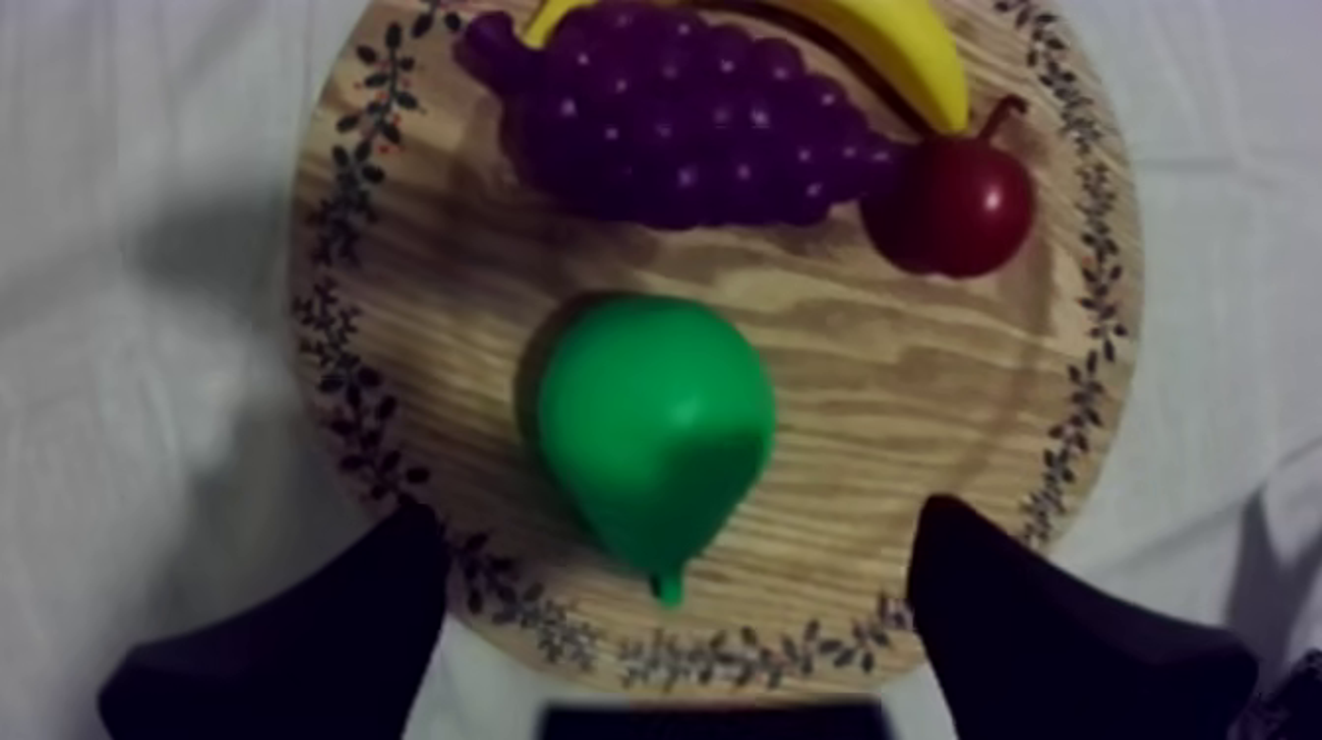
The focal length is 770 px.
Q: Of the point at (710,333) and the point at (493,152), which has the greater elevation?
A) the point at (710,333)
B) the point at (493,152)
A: A
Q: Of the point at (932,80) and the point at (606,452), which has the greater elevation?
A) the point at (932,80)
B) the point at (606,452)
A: B
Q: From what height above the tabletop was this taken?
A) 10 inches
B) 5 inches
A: A
